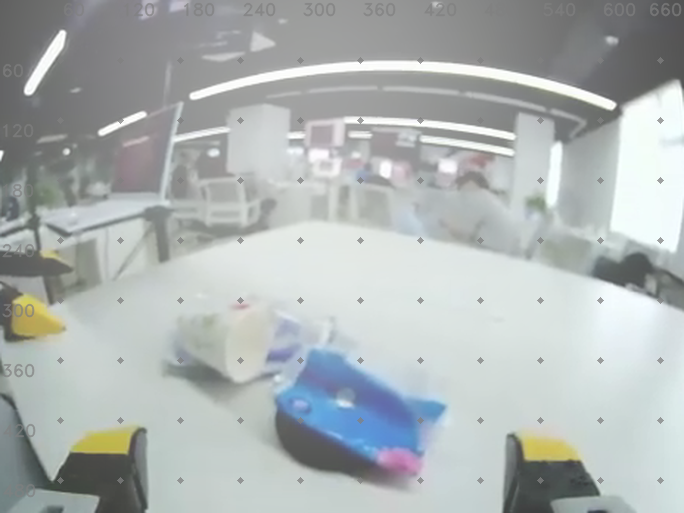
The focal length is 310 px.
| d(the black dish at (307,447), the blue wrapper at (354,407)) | 0.05 m |
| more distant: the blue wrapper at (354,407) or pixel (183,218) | pixel (183,218) |
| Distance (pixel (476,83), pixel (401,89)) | 1.30 m |
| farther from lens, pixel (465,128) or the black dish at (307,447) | pixel (465,128) |
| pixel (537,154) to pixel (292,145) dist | 4.47 m |
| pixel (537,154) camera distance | 4.66 m |
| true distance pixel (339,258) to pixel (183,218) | 3.63 m |
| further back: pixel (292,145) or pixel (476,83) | pixel (292,145) |
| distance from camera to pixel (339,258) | 0.78 m |
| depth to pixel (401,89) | 4.80 m |
